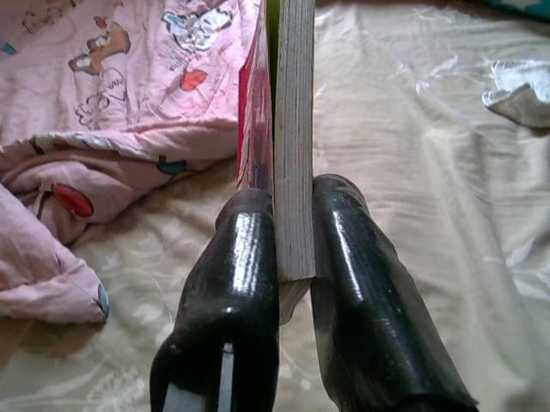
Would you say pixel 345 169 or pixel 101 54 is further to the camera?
pixel 101 54

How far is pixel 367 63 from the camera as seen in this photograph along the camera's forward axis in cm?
63.9

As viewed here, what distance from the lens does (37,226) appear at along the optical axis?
40.6 cm

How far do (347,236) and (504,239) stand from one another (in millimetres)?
397

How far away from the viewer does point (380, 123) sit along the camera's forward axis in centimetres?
53.3

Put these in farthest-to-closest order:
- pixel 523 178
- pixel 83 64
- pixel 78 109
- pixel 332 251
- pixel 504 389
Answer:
pixel 83 64 → pixel 78 109 → pixel 523 178 → pixel 504 389 → pixel 332 251

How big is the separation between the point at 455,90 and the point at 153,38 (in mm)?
627

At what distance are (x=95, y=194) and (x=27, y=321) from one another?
16.2 cm

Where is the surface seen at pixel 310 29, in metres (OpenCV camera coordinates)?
(0.010, -0.043, 0.084)

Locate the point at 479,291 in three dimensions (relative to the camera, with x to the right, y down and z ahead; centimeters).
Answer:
(21.0, 8.8, 34.3)

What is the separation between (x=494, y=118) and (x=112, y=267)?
22.70 inches

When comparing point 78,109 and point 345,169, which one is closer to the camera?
point 345,169

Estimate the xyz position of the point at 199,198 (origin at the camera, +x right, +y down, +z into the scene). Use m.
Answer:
(-0.101, -0.007, 0.479)

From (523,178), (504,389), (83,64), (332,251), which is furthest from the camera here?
(83,64)

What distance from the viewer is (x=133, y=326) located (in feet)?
1.231

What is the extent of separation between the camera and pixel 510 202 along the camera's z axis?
408 millimetres

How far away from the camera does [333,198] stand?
7.7cm

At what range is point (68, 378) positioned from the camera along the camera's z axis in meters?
0.347

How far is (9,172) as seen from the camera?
0.472 meters

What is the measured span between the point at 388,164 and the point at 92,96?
0.572m

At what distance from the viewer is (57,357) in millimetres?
361

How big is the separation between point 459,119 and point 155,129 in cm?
44.8

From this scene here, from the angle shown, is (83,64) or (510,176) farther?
(83,64)
